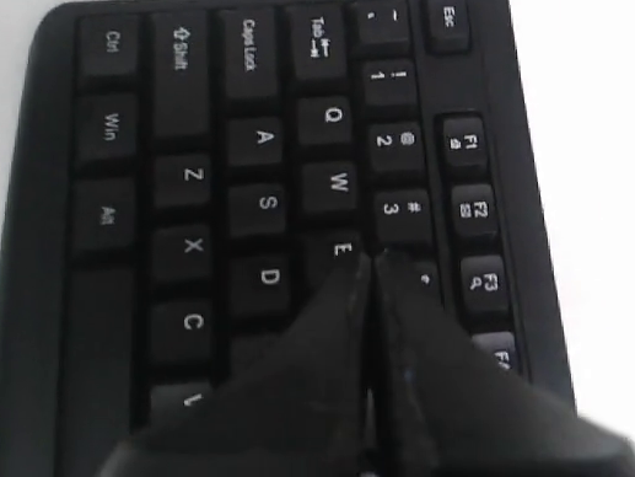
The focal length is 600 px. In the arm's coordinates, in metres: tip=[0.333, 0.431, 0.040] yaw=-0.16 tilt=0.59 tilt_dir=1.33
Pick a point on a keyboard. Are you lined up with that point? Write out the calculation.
Keyboard: pixel (268, 133)
Going straight down, the gripper lands at: (356, 319)
Offset right in the image: about -0.025 m
Offset up in the image: about 0.049 m
Image right, in the arm's axes = (cos(yaw), sin(yaw)) = (cos(-0.16), sin(-0.16)) = (0.987, -0.159)
Image up, in the arm's axes = (-sin(yaw), cos(yaw)) = (0.159, 0.987)
Move = offset right * image right + offset up * image up = -0.025 * (0.987, -0.159) + 0.049 * (0.159, 0.987) = (-0.017, 0.052) m
New position = tip + move = (0.333, 0.431) + (-0.017, 0.052) = (0.316, 0.483) m
Length of the move = sqrt((-0.017)^2 + 0.052^2) = 0.055 m
Lined up (within 0.02 m)? 0.055 >= 0.02, so no
